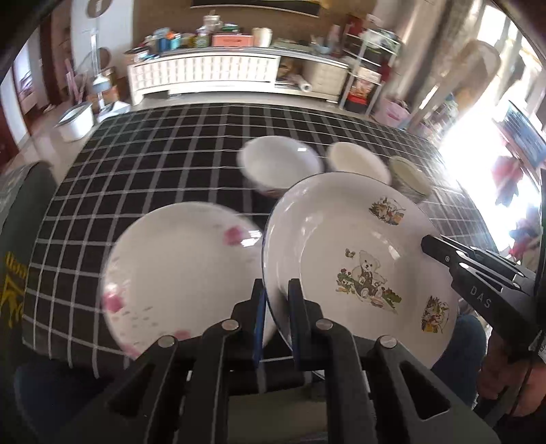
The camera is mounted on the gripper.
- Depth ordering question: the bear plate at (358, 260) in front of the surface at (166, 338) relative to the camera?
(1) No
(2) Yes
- 1
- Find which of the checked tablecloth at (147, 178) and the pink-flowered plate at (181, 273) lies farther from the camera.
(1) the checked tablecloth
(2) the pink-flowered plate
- 1
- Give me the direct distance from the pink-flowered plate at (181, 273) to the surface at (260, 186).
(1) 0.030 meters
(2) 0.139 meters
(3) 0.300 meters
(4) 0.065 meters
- 2
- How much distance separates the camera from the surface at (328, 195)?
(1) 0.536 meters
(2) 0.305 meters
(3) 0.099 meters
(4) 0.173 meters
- 4
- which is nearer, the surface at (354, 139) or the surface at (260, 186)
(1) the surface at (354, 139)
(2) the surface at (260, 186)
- 2
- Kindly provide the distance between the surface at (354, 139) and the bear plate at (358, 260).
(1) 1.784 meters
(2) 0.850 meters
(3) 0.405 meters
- 3
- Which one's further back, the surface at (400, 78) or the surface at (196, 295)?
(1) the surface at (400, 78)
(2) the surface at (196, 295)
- 1
